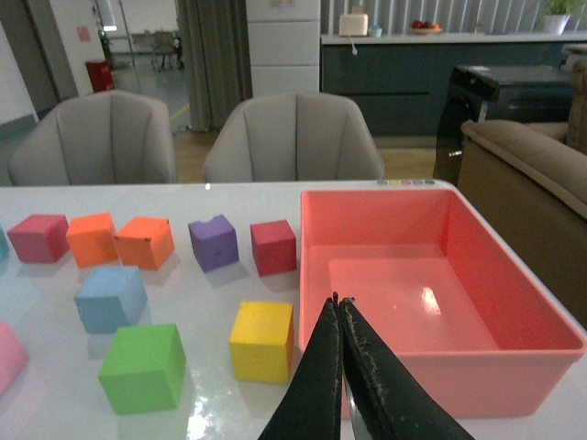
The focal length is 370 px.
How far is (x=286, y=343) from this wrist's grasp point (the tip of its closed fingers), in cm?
29.3

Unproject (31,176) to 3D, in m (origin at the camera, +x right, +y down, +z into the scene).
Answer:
(-0.745, -0.137, 1.027)

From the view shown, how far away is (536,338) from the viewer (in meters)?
0.364

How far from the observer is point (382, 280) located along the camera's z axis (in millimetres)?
542

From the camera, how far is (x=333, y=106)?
101.7 centimetres

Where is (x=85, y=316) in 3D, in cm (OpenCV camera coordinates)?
(-25.8, 11.4, 44.9)

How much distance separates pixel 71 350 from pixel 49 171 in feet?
2.602

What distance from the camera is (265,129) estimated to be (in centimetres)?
103.2

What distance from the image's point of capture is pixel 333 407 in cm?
6.3

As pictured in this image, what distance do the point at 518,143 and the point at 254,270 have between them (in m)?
1.170

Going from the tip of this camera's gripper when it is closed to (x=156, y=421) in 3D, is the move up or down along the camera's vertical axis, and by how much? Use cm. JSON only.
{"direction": "down", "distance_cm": 17.8}

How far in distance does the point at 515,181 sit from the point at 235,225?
1.067 m

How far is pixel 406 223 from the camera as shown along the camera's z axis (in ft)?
1.969

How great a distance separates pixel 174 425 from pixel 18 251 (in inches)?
17.09

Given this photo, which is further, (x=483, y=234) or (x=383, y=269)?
(x=383, y=269)

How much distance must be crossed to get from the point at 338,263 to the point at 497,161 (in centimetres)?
112.4

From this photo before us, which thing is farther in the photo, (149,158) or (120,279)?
(149,158)

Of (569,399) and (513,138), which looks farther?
(513,138)

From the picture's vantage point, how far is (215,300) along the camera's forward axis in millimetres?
521

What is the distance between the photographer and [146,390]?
35.7 cm

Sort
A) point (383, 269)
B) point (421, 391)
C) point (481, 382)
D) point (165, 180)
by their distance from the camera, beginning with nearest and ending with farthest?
1. point (421, 391)
2. point (481, 382)
3. point (383, 269)
4. point (165, 180)

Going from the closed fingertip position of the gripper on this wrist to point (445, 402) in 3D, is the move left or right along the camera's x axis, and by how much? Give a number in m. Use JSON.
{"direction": "right", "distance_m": 0.135}

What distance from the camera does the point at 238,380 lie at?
1.329ft

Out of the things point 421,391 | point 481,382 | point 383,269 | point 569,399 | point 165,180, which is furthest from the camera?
point 165,180

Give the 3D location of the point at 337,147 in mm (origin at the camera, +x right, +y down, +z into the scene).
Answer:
(119, -214, 1011)

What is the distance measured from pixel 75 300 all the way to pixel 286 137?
0.741 m

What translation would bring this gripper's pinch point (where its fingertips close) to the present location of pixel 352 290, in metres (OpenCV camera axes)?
(0.077, 0.072, 0.426)
